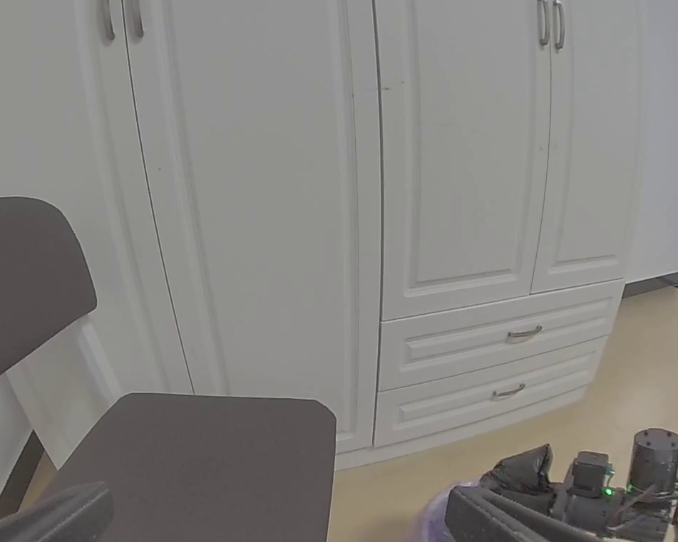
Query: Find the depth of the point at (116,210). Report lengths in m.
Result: About 0.538 m.
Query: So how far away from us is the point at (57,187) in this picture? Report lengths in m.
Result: Maybe 0.493 m.
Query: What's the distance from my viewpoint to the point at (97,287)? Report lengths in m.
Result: Depth: 0.564 m.
